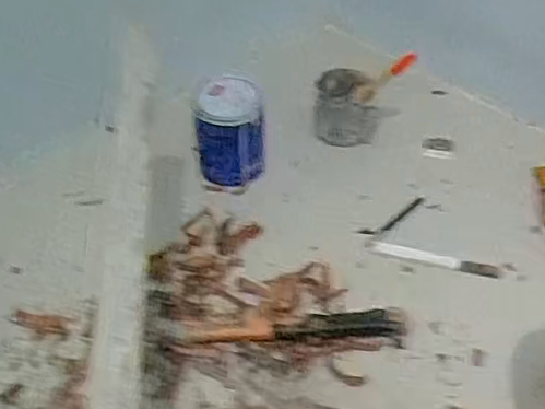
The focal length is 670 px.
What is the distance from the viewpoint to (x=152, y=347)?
2.576ft

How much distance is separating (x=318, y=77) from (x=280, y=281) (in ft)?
1.210

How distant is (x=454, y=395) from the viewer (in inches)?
30.16

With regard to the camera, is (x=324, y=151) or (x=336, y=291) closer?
(x=336, y=291)

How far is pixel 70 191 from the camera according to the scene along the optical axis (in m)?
1.010

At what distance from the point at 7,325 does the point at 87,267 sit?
4.73 inches

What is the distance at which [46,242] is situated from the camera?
935 millimetres

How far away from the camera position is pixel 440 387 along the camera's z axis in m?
0.775

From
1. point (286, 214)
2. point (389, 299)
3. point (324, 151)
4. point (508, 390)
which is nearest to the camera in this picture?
point (508, 390)

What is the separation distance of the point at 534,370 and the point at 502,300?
107 mm

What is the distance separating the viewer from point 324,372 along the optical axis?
30.75 inches

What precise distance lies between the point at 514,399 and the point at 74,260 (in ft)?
1.885

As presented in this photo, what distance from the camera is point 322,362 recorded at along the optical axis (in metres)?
0.790

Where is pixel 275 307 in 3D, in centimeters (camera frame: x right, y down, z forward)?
(0.4, 13.1, 84.9)

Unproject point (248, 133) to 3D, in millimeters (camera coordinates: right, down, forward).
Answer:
(-34, -100, 953)

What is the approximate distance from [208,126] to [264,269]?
21.9 cm

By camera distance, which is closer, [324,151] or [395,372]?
[395,372]

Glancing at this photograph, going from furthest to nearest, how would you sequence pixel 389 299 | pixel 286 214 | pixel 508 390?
pixel 286 214 > pixel 389 299 > pixel 508 390

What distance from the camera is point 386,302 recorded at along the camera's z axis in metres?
0.844

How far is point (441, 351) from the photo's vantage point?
810 millimetres

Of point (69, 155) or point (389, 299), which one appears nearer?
point (389, 299)

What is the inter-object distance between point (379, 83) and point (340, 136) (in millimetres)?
108

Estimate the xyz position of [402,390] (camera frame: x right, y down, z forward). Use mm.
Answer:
(150, 214, 770)
